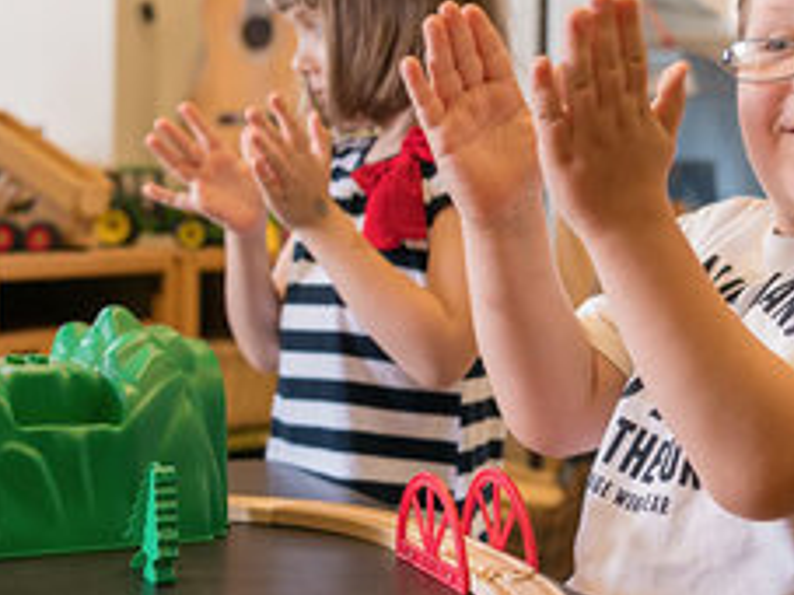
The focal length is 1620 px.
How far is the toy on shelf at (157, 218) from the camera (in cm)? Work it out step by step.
Edge pixels: (98, 228), (222, 232)
Actual size ≈ 21.6 cm
Apparent size = √((222 - 98)² + (232 - 228)²) = 124 px
Depth = focal length · actual size / apparent size = 1620 · 21.6 / 124 = 282.2 cm
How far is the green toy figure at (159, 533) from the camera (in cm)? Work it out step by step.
Edge pixels: (165, 464), (153, 588)
Actual size ≈ 6.4 cm
Apparent size = √((165 - 153)² + (588 - 464)²) = 125 px
Depth = focal length · actual size / apparent size = 1620 · 6.4 / 125 = 82.9 cm
